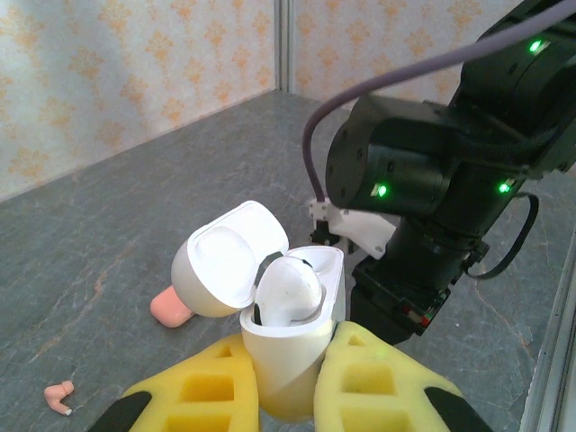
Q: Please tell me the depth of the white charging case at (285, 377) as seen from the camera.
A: ~3.0 in
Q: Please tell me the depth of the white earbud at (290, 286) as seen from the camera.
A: ~3.1 in
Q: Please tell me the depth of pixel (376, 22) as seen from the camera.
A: ~29.3 in
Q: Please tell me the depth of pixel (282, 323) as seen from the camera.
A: ~3.1 in
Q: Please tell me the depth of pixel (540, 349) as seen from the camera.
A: ~14.0 in
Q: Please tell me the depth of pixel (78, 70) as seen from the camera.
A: ~22.6 in
